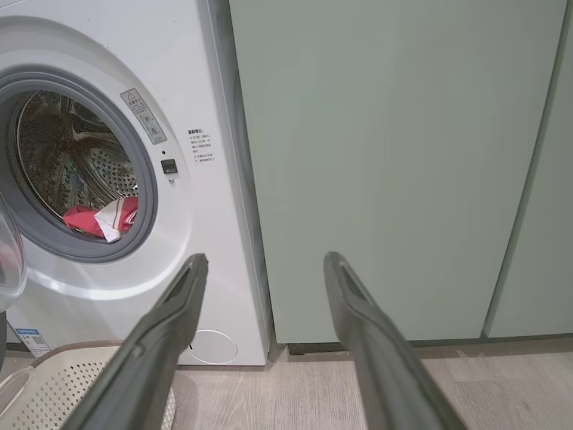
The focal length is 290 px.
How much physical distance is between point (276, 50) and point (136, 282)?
1.621 feet

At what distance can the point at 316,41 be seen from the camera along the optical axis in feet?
1.324

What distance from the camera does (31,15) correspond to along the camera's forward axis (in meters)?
0.378

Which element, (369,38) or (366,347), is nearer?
(366,347)

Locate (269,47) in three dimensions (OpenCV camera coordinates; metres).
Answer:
(-0.023, -0.223, 0.407)

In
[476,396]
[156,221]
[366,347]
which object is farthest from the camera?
[476,396]

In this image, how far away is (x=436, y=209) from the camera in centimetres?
49.8

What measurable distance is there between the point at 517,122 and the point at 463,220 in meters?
0.159

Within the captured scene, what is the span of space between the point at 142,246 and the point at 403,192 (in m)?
0.478

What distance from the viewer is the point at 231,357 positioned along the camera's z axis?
2.099ft

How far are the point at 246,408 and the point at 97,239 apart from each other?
0.489 m

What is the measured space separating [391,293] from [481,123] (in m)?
0.317

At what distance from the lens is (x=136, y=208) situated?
0.625m

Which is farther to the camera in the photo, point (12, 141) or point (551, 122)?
point (12, 141)

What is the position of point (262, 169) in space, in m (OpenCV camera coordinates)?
(-0.038, -0.071, 0.473)

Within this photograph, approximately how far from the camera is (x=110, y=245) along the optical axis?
0.557 m

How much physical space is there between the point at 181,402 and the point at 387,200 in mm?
605

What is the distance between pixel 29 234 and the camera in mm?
543

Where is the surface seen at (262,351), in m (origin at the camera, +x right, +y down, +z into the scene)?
(-0.053, 0.306, 0.629)

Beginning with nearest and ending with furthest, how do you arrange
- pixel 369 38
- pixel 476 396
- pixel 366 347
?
pixel 366 347
pixel 369 38
pixel 476 396

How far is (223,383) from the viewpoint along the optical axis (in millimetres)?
643

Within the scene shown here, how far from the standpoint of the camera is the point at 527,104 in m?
0.434

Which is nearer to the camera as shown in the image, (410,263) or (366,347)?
(366,347)
